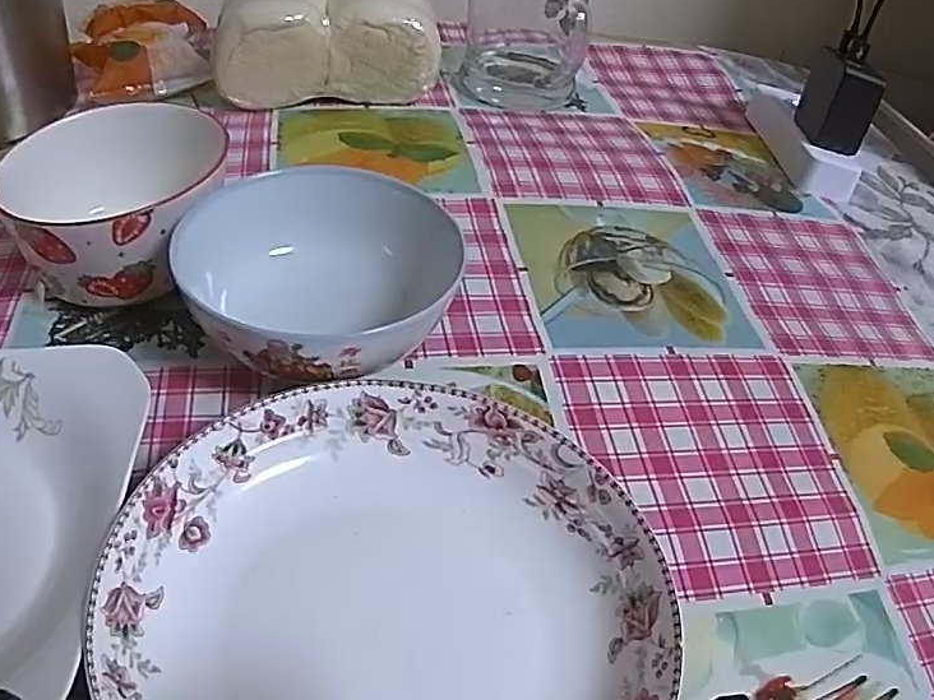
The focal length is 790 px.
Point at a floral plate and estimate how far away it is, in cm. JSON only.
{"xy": [387, 629], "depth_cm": 24.9}
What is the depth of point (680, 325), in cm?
35.2
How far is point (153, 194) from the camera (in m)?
0.386
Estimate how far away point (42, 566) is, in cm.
25.8
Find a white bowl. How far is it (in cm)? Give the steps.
Location: (315, 272)
Edge pixels: (179, 286), (464, 258)
Span in pixels = √((464 - 179)² + (286 - 258)²) = 286 px
True span ≈ 11.2 cm
Depth = focal length × true span / span in pixels = 790 × 11.2 / 286 = 30.9 cm
